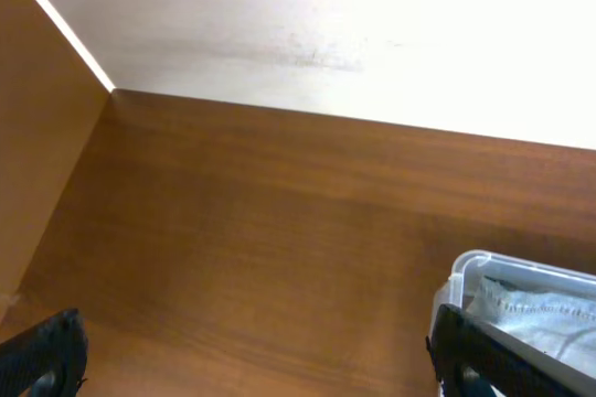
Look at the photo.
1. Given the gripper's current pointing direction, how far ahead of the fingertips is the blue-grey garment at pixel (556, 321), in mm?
211 mm along the approach axis.
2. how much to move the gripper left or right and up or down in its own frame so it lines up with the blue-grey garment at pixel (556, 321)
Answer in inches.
Go 12.2 in to the right and 8.2 in down.
